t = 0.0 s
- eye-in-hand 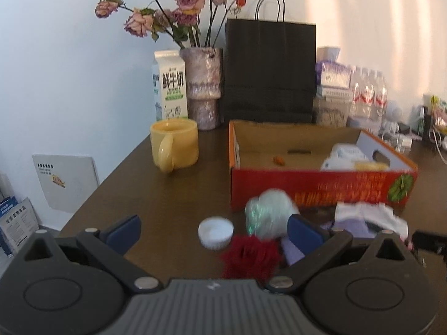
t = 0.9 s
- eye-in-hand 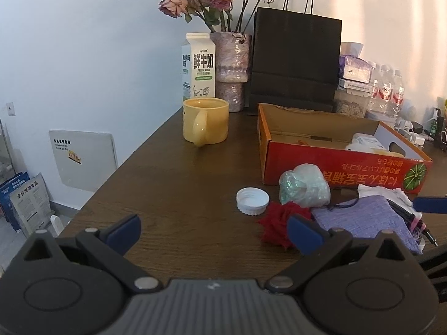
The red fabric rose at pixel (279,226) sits 22.5 cm from the camera.
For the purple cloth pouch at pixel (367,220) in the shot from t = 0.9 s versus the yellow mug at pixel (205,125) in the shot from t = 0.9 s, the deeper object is the yellow mug.
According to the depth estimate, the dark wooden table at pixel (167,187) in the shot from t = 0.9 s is 33.0 cm from the camera.
